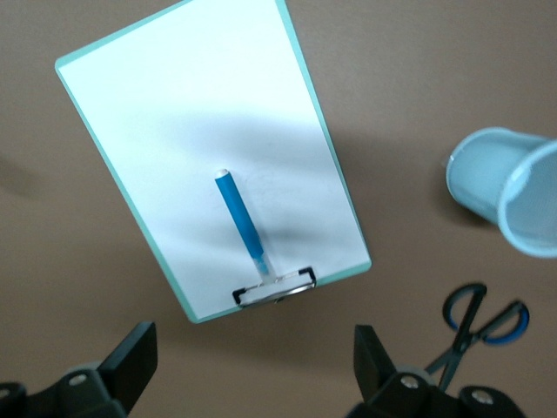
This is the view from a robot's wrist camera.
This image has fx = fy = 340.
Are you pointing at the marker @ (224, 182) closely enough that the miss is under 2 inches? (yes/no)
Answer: no
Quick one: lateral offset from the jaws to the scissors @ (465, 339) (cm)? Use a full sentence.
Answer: The left/right gap between the gripper fingers and the scissors @ (465, 339) measures 22.9 centimetres to the right.
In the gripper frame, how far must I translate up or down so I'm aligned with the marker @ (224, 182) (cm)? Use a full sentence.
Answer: The gripper's vertical error to the marker @ (224, 182), expressed in its own frame, is 6.7 centimetres up.
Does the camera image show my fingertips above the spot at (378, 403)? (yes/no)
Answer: Yes.
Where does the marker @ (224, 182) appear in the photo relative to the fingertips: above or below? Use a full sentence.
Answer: The marker @ (224, 182) appears above the fingertips in the photo.
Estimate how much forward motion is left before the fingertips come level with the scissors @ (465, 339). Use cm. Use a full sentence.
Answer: Looking down the gripper's axis, the fingertips are behind the scissors @ (465, 339) by 21.3 centimetres.
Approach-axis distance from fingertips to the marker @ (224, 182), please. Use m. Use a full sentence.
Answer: Along the gripper's pointing direction, the marker @ (224, 182) lies ahead of the fingertips by 0.180 metres.
